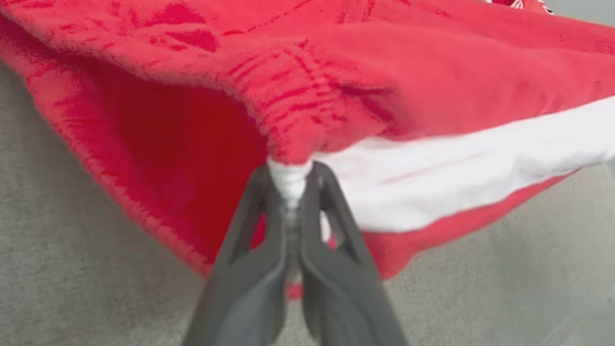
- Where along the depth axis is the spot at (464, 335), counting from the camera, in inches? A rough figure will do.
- 12 in
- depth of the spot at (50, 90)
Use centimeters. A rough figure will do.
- 17 cm
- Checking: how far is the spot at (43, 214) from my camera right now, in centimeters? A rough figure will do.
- 18 cm
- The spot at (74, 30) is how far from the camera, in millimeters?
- 164 mm
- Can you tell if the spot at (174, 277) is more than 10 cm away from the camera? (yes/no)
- yes
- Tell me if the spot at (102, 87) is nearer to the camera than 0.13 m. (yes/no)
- no
